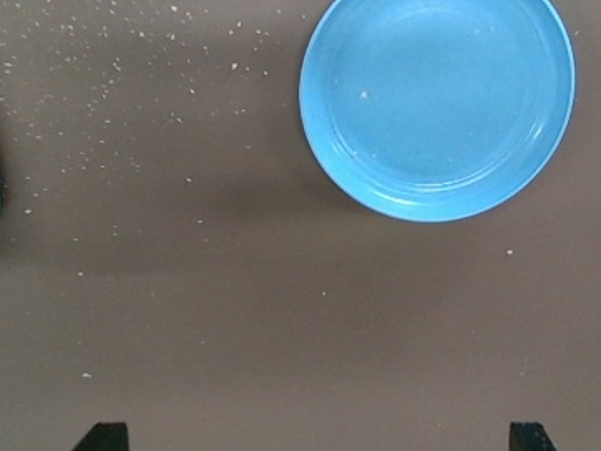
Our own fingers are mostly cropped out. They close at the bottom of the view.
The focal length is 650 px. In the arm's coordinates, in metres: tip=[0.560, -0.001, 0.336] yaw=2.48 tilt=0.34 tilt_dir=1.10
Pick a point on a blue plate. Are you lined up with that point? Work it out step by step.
Blue plate: pixel (435, 93)
Where the gripper would land: (317, 94)
Offset right in the picture ~ 0.087 m
Offset up in the picture ~ -0.004 m
Picture right, in the arm's axes = (cos(yaw), sin(yaw)) = (cos(2.48), sin(2.48)) = (-0.789, 0.614)
Picture up, in the arm's axes = (-sin(yaw), cos(yaw)) = (-0.614, -0.789)
Move = offset right * picture right + offset up * picture up = 0.087 * (-0.789, 0.614) + (-0.004) * (-0.614, -0.789) = (-0.066, 0.057) m
Goal = tip + move = (0.560, -0.001) + (-0.066, 0.057) = (0.494, 0.056) m
Length of the move = sqrt((-0.066)**2 + 0.057**2) = 0.087 m
Lined up (within 0.02 m)? 0.087 >= 0.02, so no
